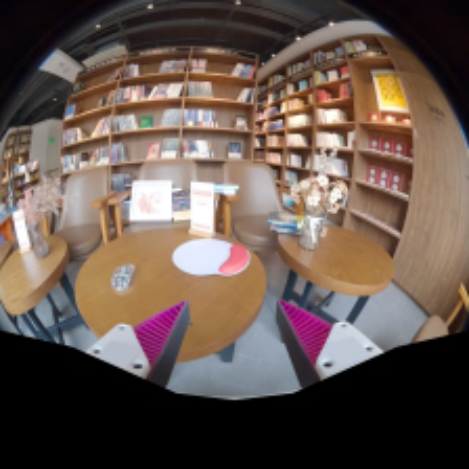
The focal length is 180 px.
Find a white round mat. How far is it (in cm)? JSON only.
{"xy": [206, 256], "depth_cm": 59.6}
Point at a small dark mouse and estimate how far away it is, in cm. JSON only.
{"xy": [122, 277], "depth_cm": 41.9}
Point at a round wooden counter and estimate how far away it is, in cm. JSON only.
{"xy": [147, 294], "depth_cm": 40.3}
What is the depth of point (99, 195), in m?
1.058
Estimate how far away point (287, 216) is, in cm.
91.5
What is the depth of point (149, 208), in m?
1.137
